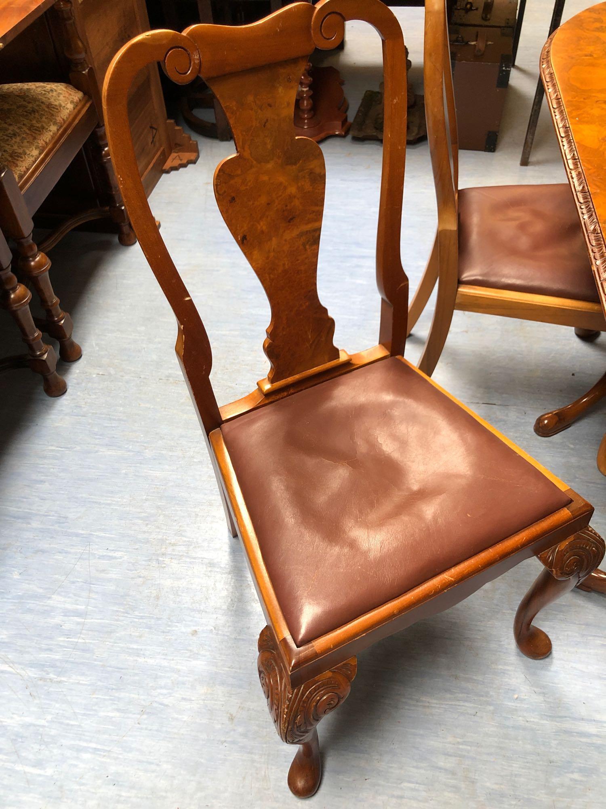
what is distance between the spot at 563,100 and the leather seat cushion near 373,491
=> 3 feet
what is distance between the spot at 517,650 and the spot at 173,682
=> 2 feet
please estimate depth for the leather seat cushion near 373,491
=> 4 feet
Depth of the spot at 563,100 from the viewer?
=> 5 feet
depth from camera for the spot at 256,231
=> 4 feet
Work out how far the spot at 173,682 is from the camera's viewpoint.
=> 5 feet
